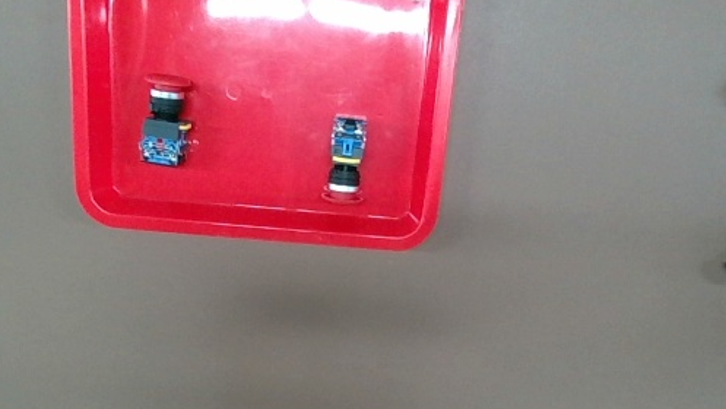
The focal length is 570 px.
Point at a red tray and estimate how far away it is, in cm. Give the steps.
Pixel: (297, 29)
Opposite edges: (72, 66), (450, 102)
Span in pixels = √((450 - 72)² + (102 - 66)²) = 380 px
True span ≈ 32.9 cm
Distance = focal length · true span / span in pixels = 570 · 32.9 / 380 = 49.4 cm
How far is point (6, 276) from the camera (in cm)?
56.2
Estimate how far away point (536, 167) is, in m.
0.54
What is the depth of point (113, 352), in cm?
58.5
